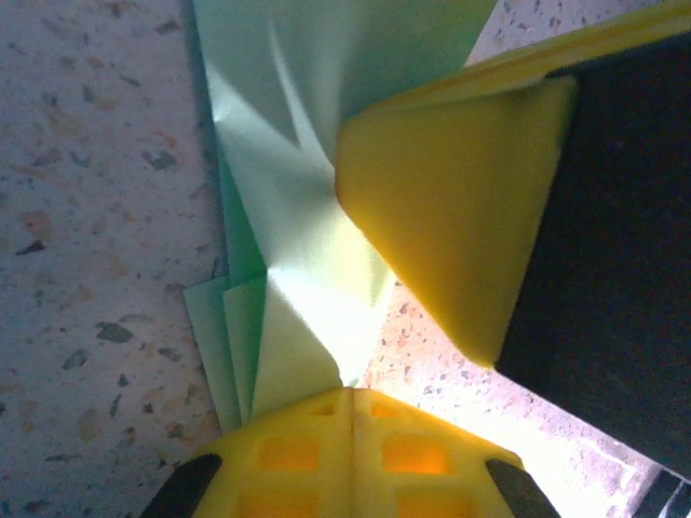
viewer distance to the spot at (94, 334) - 0.061 m.
the spot at (67, 328) camera range - 0.059 m.
the spot at (587, 475) depth estimate - 0.205 m.
the spot at (114, 382) camera distance - 0.064 m.
the spot at (368, 44) camera depth - 0.074 m.
the spot at (108, 285) z distance from camera - 0.060 m.
